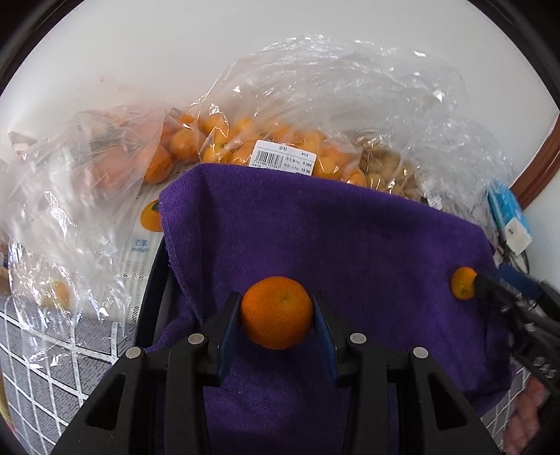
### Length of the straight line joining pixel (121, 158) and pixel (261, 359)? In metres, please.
Roughly 0.184 m

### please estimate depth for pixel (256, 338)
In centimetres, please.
Roughly 9.9 cm

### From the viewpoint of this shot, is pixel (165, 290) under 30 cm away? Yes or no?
Yes

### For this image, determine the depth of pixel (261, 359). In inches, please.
Roughly 4.7 in

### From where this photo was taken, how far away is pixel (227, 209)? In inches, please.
Roughly 6.3 in

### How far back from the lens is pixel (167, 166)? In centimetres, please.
Roughly 18.0 cm

